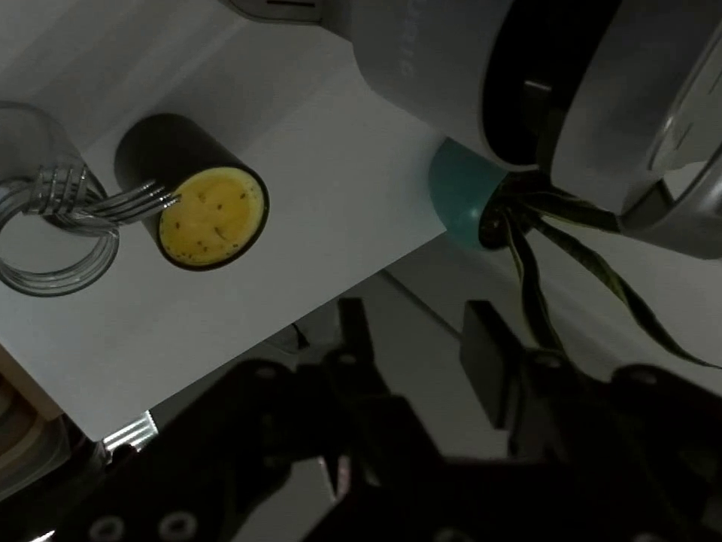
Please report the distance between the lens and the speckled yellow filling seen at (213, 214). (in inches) 15.0 in
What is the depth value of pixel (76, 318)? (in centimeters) 47.3 cm
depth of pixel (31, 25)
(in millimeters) 338 mm
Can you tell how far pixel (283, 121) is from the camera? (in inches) 19.2 in
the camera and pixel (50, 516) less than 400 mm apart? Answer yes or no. no
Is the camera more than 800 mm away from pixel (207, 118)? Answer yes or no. no
